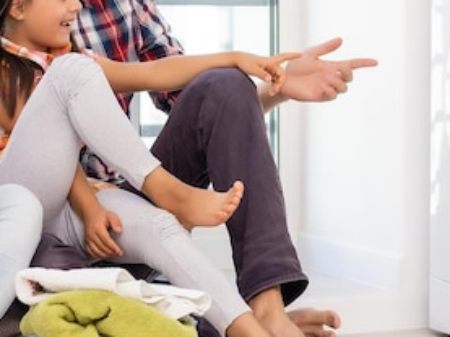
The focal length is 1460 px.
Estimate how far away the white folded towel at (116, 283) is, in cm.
212.1
